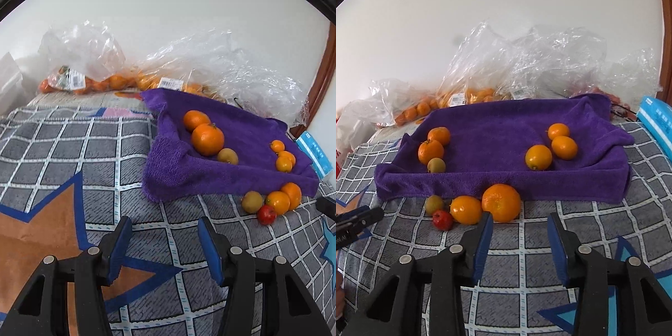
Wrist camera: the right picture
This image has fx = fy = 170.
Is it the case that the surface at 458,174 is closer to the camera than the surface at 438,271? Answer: no
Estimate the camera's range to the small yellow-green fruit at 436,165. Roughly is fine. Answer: around 225 millimetres
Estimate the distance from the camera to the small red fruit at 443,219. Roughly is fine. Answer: around 170 millimetres
